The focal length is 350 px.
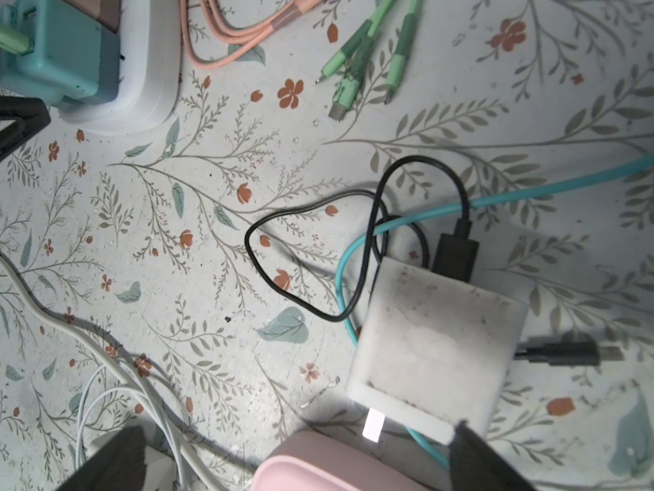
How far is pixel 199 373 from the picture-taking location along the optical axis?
0.22 metres

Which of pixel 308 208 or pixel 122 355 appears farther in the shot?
pixel 122 355

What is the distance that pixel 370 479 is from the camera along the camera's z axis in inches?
6.25

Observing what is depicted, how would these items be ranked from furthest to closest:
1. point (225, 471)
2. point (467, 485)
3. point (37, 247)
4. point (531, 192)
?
point (37, 247)
point (225, 471)
point (531, 192)
point (467, 485)

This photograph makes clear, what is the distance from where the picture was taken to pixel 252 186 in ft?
0.69

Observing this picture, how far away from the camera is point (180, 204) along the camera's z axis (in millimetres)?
231

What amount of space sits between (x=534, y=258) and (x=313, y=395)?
0.12 metres

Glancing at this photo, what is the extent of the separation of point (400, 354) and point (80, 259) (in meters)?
0.27

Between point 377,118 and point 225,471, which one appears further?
point 225,471

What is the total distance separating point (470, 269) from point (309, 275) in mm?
83

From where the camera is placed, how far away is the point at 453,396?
0.13 meters

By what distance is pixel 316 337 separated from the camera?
7.54 inches

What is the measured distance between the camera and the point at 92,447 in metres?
0.23

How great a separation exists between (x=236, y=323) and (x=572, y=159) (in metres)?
0.18

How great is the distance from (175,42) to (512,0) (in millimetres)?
195

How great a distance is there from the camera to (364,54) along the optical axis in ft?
0.58

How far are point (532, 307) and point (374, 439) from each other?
0.303 ft

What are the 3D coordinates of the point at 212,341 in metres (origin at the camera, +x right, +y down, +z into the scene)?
(-0.074, 0.058, 0.218)

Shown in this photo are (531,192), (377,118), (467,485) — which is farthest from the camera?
(377,118)

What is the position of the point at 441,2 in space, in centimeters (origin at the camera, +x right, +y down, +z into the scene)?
(5.3, -10.8, 17.1)

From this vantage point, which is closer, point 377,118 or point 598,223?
point 598,223

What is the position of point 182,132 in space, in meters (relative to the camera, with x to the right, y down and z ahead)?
(-0.100, -0.072, 0.231)

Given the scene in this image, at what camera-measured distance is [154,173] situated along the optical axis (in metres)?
0.24
